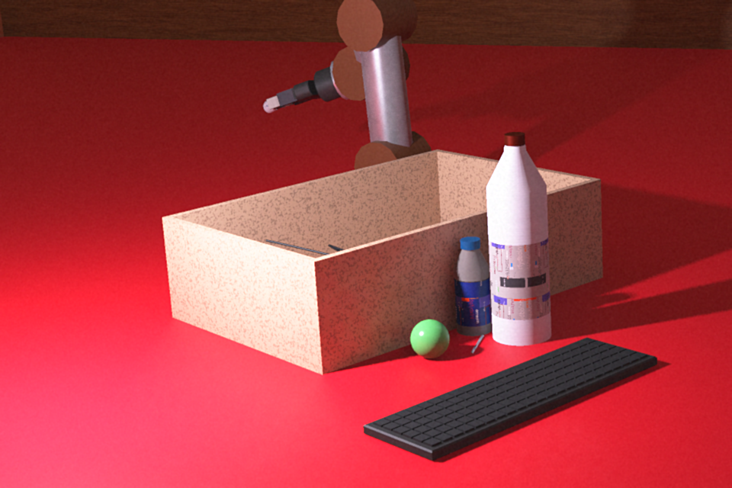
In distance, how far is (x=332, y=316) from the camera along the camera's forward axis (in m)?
2.14

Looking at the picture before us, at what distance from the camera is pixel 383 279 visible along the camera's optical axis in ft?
7.19

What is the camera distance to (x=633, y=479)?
174.9cm

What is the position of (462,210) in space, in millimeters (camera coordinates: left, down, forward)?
(-177, -62, 2728)

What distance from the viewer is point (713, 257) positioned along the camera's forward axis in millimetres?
2578

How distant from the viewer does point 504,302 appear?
2.20m

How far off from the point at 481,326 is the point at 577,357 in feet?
0.68

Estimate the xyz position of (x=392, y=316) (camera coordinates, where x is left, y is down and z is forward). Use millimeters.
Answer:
(-39, 107, 2215)

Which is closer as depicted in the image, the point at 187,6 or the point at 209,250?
the point at 209,250

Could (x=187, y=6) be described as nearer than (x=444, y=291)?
No

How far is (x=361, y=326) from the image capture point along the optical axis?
7.151 ft

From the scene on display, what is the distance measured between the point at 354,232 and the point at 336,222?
0.05 metres

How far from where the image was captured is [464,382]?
6.833 feet

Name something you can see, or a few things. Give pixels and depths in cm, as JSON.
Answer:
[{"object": "bottle", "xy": [472, 290], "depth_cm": 224.6}, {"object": "ball", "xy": [429, 338], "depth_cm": 215.2}]

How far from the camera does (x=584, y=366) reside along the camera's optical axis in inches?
81.41

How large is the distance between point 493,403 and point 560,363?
168 millimetres

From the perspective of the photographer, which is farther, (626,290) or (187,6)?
(187,6)

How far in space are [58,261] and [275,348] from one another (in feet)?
2.47
